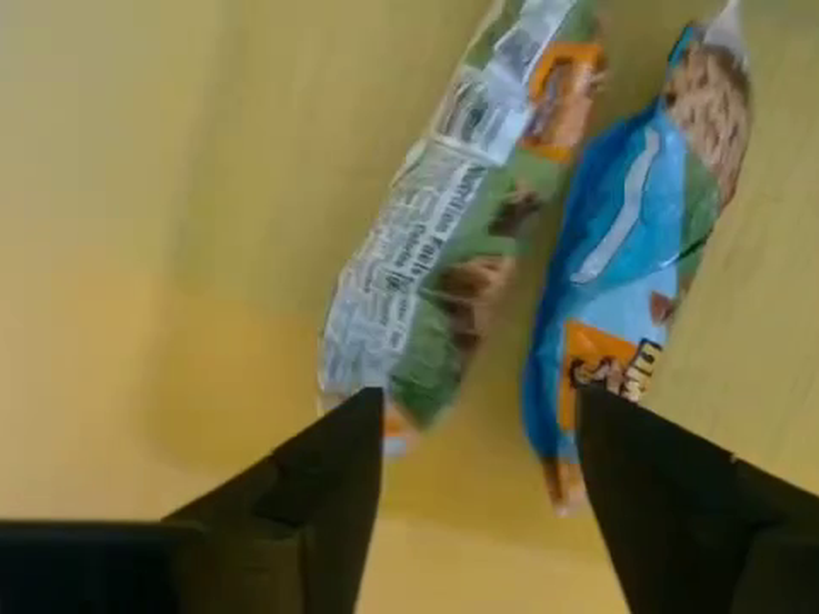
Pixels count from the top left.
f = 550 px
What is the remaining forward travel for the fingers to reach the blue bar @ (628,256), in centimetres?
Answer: The blue bar @ (628,256) is 2.8 centimetres ahead.
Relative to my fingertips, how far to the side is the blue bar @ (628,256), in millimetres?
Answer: Something like 40 millimetres right.
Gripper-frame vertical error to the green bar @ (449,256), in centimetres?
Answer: Go 2.6 centimetres up.
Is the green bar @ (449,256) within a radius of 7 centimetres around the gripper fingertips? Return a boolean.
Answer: true
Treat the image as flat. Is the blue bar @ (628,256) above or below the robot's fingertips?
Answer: In the image, the blue bar @ (628,256) is above the robot's fingertips.
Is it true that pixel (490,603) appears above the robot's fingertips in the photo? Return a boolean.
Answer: False.
